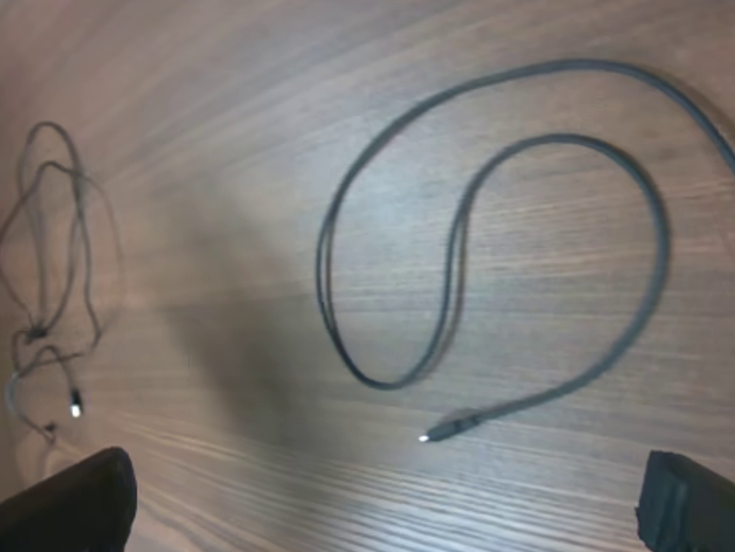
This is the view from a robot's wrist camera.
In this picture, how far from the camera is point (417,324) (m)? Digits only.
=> 0.336
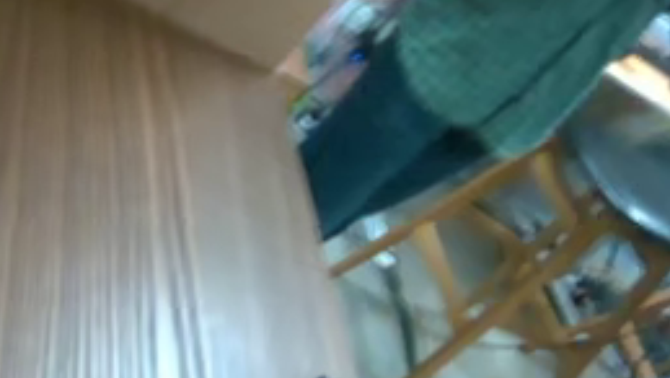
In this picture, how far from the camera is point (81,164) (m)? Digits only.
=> 0.563
